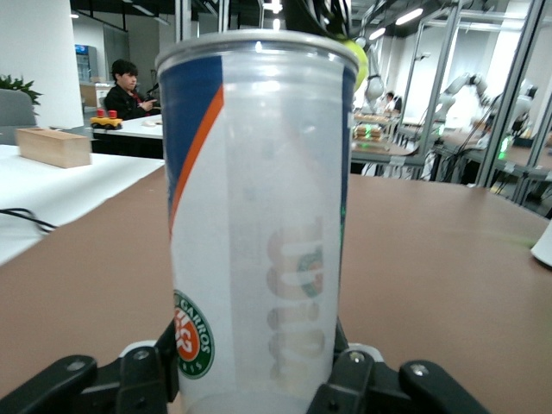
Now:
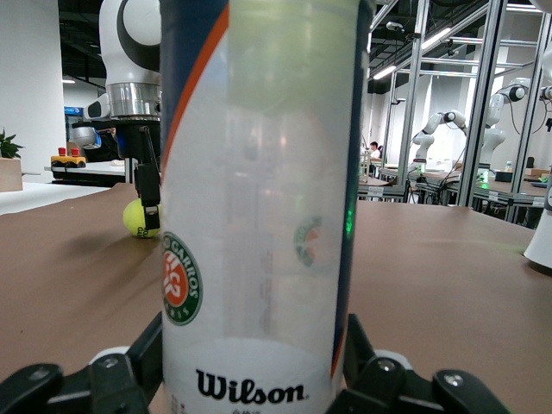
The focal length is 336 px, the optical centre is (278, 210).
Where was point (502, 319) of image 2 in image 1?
[509, 310]
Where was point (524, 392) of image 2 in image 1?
[519, 364]
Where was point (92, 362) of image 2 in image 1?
on the gripper
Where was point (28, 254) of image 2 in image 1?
[155, 246]
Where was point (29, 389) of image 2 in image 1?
on the gripper
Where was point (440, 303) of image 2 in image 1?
[465, 295]
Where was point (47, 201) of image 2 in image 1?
[123, 181]
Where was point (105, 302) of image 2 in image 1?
hidden
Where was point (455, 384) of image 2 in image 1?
on the gripper
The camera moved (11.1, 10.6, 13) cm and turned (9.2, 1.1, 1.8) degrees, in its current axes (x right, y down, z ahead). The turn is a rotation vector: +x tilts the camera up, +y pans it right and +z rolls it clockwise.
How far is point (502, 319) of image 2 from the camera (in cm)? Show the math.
In image 1: (509, 310)
Lens distortion: small
With the camera's turn undone = (509, 310) rotated by (-9.2, -1.1, -1.8) degrees = (517, 363)
Disparity in y = 363 − 319 = 44 px
Pixels from centre = 363 − 210 = 153 px
Depth = (focal length × move down − pixels from centre × move ahead) / disparity = (336 × 10.6 − 153 × 13) / 44 = (3561.6 − 1989) / 44 = 1572.6 / 44 = 35.7 cm
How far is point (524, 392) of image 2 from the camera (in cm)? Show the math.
In image 1: (519, 364)
Lens distortion: small
With the camera's turn undone = (519, 364) rotated by (-9.2, -1.1, -1.8) degrees = (537, 424)
Disparity in y = 424 − 392 = 32 px
Pixels from centre = 424 − 210 = 214 px
Depth = (focal length × move down − pixels from centre × move ahead) / disparity = (336 × 10.6 − 214 × 13) / 32 = (3561.6 − 2782) / 32 = 779.6 / 32 = 24.4 cm
